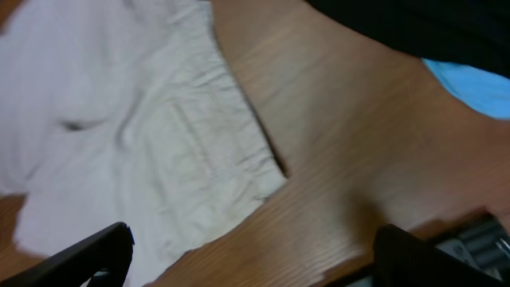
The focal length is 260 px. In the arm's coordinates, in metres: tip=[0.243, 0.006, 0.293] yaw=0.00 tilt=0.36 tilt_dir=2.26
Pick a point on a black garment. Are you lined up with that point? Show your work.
Black garment: pixel (454, 31)
Going straight down, the gripper lands at: (301, 136)
Gap right in the image ≈ 0.178 m
Gap up in the image ≈ 0.135 m
Image right, in the arm's axes = (cos(yaw), sin(yaw)) = (cos(0.00), sin(0.00)) = (1.000, 0.000)
Image up, in the arm's axes = (-sin(yaw), cos(yaw)) = (0.000, 1.000)
Move = gap right × image right + gap up × image up = 0.178 × (1.000, 0.000) + 0.135 × (0.000, 1.000) = (0.178, 0.135) m
New position = tip + move = (0.243, 0.006) + (0.178, 0.135) = (0.421, 0.141) m
Length of the move = √(0.178² + 0.135²) = 0.223 m
Lined up (within 0.02 m)? 0.223 ≥ 0.02, so no
